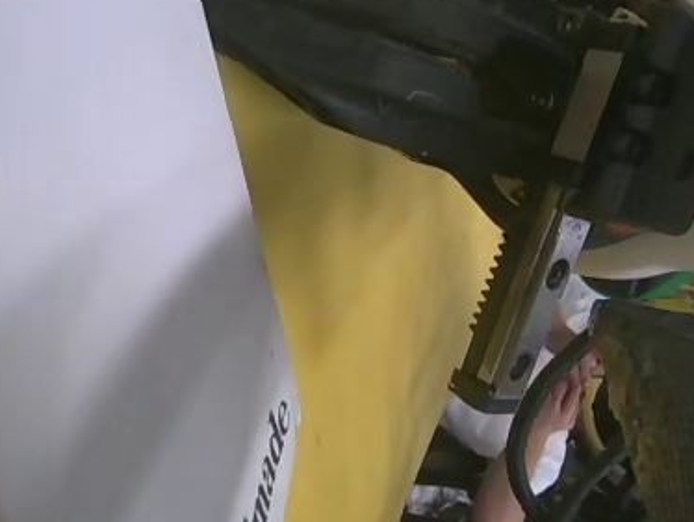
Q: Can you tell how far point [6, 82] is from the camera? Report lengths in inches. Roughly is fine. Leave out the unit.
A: 2
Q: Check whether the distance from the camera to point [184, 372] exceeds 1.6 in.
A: Yes
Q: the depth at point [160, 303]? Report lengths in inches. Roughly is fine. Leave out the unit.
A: 3
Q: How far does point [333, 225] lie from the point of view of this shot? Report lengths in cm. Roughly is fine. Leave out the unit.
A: 16
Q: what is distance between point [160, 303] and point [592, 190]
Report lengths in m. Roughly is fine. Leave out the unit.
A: 0.08
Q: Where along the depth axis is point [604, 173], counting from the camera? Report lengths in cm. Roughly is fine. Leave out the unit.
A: 13
